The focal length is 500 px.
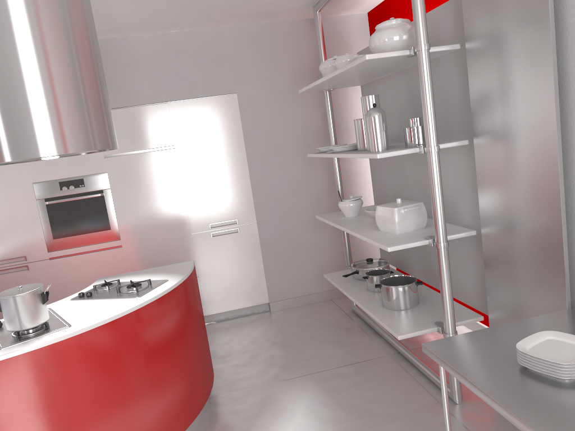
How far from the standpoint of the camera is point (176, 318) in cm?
273

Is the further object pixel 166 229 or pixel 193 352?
pixel 166 229

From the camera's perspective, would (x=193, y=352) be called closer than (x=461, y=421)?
No

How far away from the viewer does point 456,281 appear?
3.21 metres

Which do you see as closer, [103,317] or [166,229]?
[103,317]

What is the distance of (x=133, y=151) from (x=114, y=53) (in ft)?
2.67

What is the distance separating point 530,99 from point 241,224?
2856 mm

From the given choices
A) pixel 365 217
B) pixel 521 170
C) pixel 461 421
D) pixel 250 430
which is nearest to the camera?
pixel 521 170

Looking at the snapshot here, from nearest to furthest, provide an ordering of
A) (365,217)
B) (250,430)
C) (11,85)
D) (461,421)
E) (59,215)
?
(11,85)
(461,421)
(250,430)
(365,217)
(59,215)

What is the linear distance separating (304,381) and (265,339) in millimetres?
845

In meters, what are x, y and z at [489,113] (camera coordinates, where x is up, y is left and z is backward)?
(0.50, -1.00, -2.46)

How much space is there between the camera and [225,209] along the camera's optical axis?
4.49 meters

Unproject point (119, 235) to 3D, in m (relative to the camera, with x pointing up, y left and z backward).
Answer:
(-0.18, 1.46, -4.33)

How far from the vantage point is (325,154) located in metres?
3.55

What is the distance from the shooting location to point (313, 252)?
472 centimetres

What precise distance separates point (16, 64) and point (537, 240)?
240 centimetres

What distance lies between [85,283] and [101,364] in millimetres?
2217

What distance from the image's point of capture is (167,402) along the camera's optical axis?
8.53 ft

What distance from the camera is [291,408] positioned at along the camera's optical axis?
2.97 meters

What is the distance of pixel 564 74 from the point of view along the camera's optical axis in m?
2.05

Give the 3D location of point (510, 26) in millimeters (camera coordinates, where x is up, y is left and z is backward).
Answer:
(841, -990, -2208)

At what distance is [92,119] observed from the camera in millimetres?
2281

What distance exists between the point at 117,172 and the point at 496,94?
309 centimetres
